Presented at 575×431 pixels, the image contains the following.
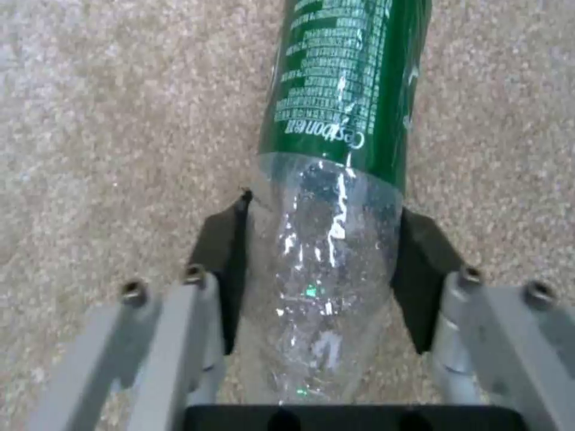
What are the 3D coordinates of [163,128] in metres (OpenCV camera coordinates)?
(-0.064, -0.034, 0.151)

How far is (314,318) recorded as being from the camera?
0.323 feet

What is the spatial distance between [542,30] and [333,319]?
155 millimetres

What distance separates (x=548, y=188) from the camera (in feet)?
0.45

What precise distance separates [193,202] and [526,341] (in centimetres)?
13.1

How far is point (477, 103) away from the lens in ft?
0.47

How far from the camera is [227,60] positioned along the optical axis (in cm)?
15.3

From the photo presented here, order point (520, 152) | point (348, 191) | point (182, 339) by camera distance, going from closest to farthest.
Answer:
point (182, 339) < point (348, 191) < point (520, 152)

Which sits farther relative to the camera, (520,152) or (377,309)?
(520,152)

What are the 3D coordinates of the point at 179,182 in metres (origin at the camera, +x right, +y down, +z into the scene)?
(-0.055, -0.013, 0.147)

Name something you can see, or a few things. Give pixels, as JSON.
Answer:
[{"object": "clear plastic bottle", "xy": [335, 150]}]

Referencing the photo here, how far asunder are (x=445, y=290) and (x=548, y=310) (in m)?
0.02

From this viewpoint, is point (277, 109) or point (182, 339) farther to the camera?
point (277, 109)

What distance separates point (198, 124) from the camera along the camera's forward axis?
0.15 m

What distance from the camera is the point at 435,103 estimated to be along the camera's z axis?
0.14 metres

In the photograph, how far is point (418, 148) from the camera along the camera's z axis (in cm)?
14.3

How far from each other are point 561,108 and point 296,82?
13.5cm

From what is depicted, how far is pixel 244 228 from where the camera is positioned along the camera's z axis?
4.31 inches
